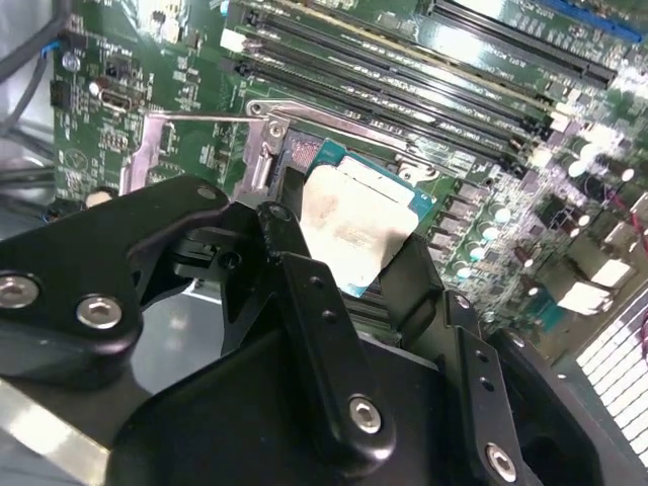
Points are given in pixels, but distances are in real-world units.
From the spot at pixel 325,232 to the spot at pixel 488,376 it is 0.075 metres.
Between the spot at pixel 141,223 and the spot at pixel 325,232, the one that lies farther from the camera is the spot at pixel 325,232.
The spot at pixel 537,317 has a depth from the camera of 0.256 metres.
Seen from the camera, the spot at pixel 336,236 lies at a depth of 0.147 metres.
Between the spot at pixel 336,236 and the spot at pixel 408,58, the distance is 0.094 metres.
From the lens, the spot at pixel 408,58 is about 0.181 metres away.
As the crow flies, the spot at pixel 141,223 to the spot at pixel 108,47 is 0.143 metres.
